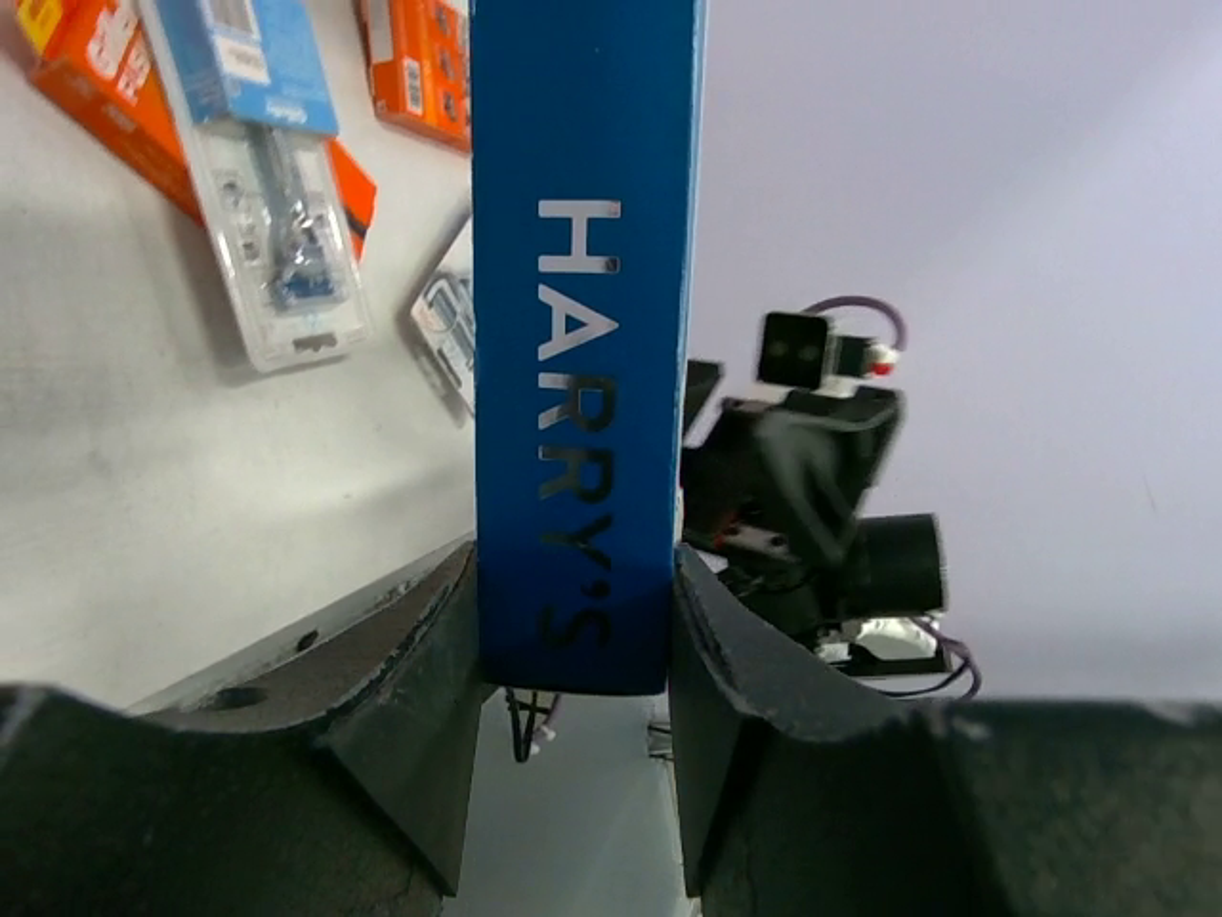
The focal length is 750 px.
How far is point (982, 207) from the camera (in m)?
0.739
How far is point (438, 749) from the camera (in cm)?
10.0
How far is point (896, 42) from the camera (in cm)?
73.0
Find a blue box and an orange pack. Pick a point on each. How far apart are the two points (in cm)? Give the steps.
Blue box: at (583, 86), depth ≈ 10.9 cm
Orange pack: at (96, 71), depth ≈ 30.8 cm
Difference across the image ≈ 23.5 cm
Depth difference = 30.8 - 10.9 = 19.9 cm
Straight-line distance = √(difference across the image² + depth difference²) = √(23.5² + 19.9²) = 30.8 cm
